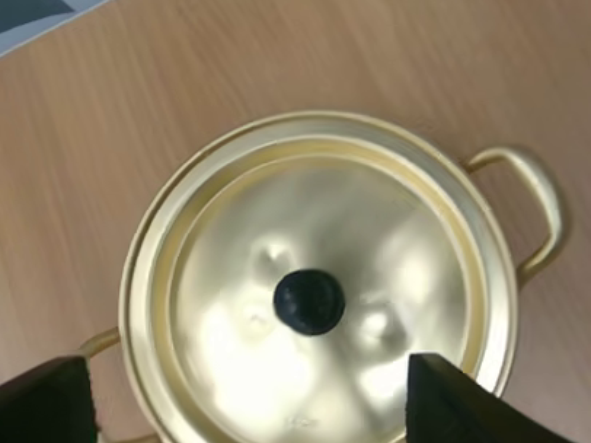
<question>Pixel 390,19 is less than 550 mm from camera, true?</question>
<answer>Yes.</answer>
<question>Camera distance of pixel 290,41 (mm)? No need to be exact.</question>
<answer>347</answer>
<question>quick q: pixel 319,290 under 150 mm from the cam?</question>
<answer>No.</answer>
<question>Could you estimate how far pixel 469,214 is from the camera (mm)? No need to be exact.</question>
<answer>237</answer>
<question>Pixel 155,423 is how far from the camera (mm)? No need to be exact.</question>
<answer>250</answer>
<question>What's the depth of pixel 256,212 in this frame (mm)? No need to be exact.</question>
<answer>268</answer>
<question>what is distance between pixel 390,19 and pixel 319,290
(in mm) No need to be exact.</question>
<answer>193</answer>
